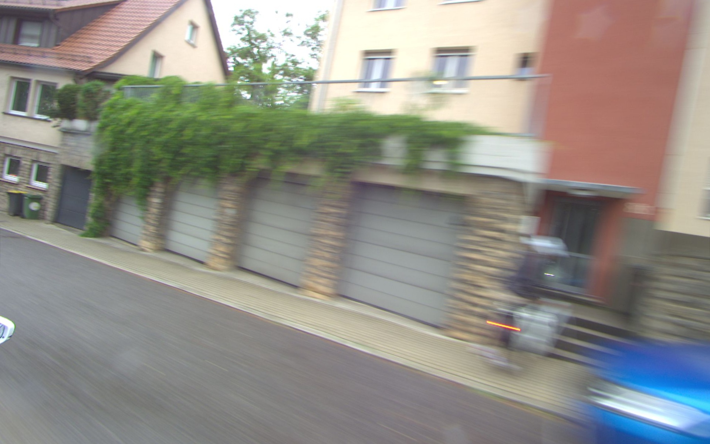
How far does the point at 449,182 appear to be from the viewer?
19.0ft

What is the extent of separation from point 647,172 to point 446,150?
5.26 meters

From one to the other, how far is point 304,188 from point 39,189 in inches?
521

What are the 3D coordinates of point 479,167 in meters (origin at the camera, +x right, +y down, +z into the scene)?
(1.87, -0.94, 5.54)

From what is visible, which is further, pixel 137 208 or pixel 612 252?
pixel 137 208

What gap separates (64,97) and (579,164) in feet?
50.8

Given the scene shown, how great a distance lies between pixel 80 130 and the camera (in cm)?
1234

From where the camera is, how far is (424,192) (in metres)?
6.37

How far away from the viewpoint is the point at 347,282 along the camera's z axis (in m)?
7.05

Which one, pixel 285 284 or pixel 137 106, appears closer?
pixel 285 284

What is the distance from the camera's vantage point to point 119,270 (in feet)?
24.8

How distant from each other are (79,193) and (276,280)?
9.59m

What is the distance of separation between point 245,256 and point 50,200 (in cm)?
1065

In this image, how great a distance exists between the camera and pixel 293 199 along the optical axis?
311 inches

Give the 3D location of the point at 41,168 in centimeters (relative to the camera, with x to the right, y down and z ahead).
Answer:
(-1262, -246, 1462)

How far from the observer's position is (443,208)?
20.4 feet

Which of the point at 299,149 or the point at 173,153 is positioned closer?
the point at 299,149

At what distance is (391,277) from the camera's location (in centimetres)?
662

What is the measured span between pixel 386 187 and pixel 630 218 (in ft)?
18.2

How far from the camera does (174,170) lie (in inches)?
368

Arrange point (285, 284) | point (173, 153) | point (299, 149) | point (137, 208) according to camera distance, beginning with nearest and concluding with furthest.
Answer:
point (299, 149)
point (285, 284)
point (173, 153)
point (137, 208)

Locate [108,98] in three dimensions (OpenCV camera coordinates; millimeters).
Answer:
(-8066, -4190, 11882)

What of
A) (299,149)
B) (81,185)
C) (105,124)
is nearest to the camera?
(299,149)
